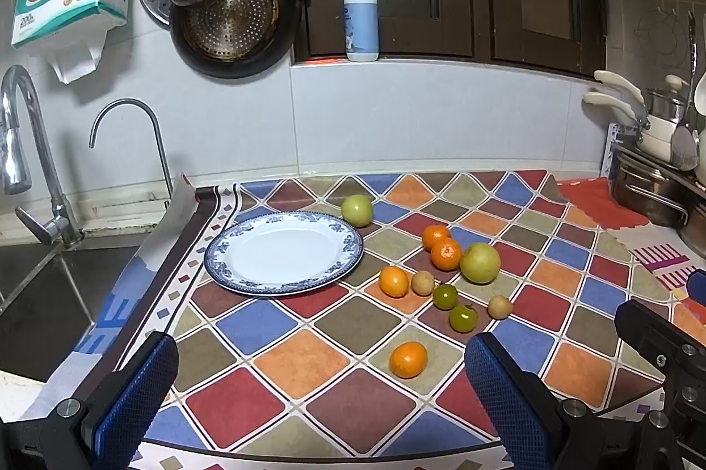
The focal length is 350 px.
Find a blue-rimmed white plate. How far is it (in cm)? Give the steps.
Pixel: (235, 273)
Opposite edges: (203, 256), (363, 251)
Size in pixels = sqrt((363 - 203)^2 + (256 - 251)^2) = 160 px
Real size ≈ 21.8 cm
Distance = focal length * real size / size in pixels = 350 * 21.8 / 160 = 47.7 cm
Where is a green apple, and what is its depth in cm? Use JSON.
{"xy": [357, 210], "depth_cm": 52.2}
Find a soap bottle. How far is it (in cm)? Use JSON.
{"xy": [361, 21], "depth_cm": 51.9}
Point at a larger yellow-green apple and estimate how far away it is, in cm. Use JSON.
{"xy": [480, 263], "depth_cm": 37.6}
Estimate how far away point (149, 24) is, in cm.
49.6
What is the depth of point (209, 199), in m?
0.64
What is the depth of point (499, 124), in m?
0.60
